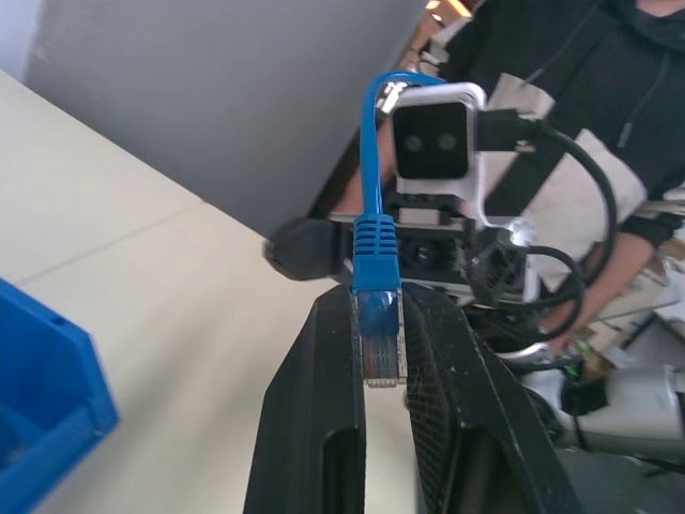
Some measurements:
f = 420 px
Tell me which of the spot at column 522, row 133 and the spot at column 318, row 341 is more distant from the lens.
the spot at column 522, row 133
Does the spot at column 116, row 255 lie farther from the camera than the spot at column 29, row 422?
yep
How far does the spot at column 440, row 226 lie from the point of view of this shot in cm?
21.1 centimetres
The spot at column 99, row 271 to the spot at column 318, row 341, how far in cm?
40.9 centimetres
